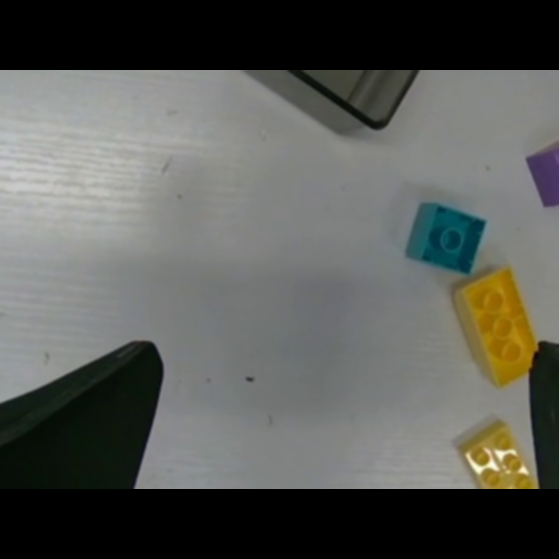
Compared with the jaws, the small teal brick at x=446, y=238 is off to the right.
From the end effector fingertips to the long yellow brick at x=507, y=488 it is 10.6 inches.
